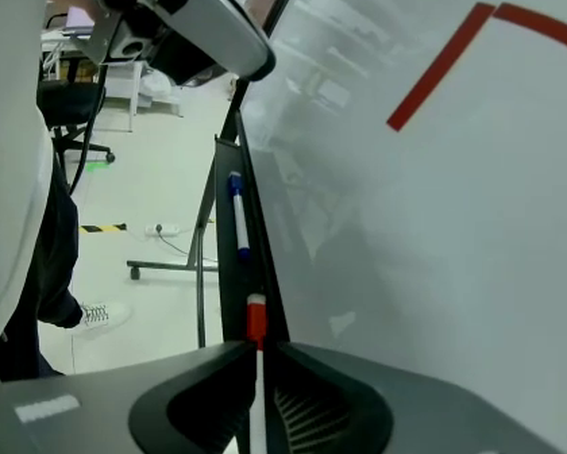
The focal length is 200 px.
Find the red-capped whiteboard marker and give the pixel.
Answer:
(257,414)

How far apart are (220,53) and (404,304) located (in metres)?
0.157

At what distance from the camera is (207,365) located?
0.068m

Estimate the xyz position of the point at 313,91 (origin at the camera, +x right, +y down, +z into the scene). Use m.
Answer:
(0.027, -0.113, 0.153)

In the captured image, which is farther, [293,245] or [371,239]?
[293,245]

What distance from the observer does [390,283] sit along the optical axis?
3.18 inches

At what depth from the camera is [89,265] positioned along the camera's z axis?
67.3 cm

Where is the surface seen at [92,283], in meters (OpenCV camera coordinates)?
(-0.818, 0.235, 0.644)

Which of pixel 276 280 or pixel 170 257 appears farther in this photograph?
pixel 170 257

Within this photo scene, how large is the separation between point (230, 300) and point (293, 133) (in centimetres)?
15.2

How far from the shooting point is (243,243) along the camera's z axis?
0.178m

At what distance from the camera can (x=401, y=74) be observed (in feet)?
0.276

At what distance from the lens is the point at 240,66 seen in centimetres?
10.2

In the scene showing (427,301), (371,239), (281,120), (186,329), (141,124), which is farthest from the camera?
(141,124)

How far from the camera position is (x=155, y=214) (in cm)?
98.6

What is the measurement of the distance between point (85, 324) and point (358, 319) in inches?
34.78

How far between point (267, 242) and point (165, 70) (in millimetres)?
181

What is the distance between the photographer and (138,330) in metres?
0.647
